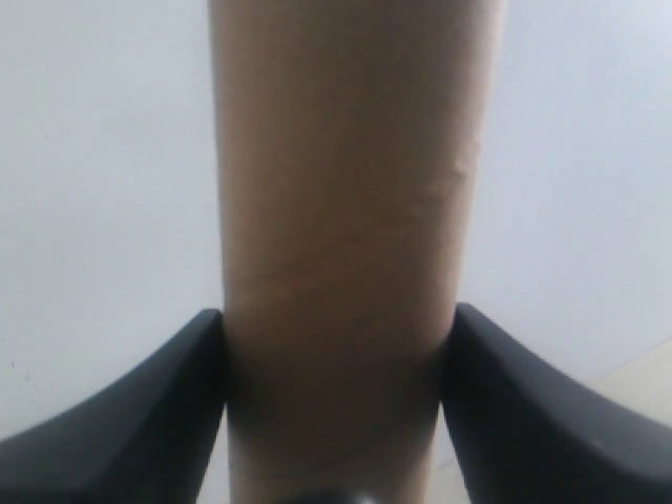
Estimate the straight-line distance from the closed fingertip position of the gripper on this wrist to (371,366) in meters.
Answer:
0.03

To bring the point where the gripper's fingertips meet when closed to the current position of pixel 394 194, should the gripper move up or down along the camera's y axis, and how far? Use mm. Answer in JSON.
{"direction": "up", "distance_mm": 38}

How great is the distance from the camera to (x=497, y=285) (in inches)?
22.70

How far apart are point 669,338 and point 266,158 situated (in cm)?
92.6

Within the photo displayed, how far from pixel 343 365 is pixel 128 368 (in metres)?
0.34

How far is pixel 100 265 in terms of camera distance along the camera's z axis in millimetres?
358

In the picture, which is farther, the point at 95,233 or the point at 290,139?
the point at 95,233

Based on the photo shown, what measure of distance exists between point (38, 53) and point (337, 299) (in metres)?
0.30

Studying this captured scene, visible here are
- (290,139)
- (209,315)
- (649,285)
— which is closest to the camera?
(290,139)

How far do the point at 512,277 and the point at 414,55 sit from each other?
21.40 inches

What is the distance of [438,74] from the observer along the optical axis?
0.282 feet

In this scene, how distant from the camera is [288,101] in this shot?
85mm

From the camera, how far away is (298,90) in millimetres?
84

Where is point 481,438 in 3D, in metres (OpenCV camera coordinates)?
(0.018, 0.026, 0.064)

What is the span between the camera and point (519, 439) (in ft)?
0.29

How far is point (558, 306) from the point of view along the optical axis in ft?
2.12

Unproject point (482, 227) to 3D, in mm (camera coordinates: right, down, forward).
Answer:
(155, -1, 540)

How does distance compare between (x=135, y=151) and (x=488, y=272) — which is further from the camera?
(x=488, y=272)

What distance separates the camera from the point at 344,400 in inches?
3.97

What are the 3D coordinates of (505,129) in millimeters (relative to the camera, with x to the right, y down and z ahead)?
(166, -96, 502)

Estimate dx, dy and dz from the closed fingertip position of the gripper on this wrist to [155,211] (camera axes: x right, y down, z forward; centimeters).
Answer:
(-12.8, -4.4, 24.9)

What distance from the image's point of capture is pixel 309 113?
85mm

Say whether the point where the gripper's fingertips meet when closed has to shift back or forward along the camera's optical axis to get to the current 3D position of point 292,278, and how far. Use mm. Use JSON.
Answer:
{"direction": "back", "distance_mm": 24}

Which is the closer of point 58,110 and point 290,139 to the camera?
point 290,139

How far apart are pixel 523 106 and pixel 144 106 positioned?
0.35 meters

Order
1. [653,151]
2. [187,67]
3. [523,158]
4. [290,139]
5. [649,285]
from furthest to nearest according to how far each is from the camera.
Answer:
[649,285]
[653,151]
[523,158]
[187,67]
[290,139]

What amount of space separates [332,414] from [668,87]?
26.36 inches
